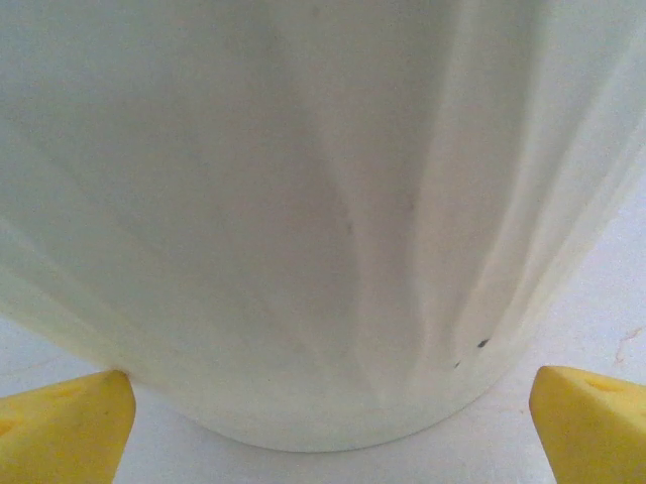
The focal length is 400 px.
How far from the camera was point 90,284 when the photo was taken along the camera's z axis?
6.7 centimetres

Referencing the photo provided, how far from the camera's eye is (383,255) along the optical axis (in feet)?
0.21

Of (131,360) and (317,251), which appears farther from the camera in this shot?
(131,360)

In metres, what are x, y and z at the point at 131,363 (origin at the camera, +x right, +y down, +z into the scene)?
(-0.046, 0.029, 0.094)

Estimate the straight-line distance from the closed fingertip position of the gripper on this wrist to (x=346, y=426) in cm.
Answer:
3.9

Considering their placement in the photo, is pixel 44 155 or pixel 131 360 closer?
pixel 44 155

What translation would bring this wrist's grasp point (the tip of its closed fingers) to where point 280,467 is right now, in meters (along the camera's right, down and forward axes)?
(-0.017, 0.047, 0.049)

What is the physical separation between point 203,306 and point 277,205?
0.092 feet

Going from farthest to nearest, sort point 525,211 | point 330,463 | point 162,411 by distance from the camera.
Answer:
point 162,411, point 330,463, point 525,211

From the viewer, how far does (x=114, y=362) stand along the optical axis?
9.6 cm

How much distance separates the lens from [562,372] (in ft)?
0.28

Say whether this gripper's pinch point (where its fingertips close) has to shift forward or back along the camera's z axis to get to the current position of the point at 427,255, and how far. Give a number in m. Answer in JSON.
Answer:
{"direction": "back", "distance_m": 0.026}

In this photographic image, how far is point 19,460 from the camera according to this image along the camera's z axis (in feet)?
0.20

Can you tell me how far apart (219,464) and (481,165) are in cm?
14.4

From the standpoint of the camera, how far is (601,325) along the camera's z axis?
0.507 ft

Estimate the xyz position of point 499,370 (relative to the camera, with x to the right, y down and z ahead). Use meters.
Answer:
(0.062, 0.046, 0.139)

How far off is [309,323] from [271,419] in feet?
0.19

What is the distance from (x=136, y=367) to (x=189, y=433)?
0.249 feet

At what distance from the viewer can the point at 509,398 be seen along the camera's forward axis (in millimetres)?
143

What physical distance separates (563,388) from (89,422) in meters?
0.10

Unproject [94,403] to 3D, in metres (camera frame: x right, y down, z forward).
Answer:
(-0.047, 0.034, 0.081)

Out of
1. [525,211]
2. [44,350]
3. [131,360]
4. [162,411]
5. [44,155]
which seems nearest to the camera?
[44,155]

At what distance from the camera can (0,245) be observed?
0.06m

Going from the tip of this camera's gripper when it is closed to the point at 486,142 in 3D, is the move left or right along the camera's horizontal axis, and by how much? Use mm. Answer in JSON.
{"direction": "right", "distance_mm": 20}

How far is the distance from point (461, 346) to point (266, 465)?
88 mm

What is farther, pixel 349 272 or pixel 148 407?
pixel 148 407

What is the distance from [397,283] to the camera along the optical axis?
0.233ft
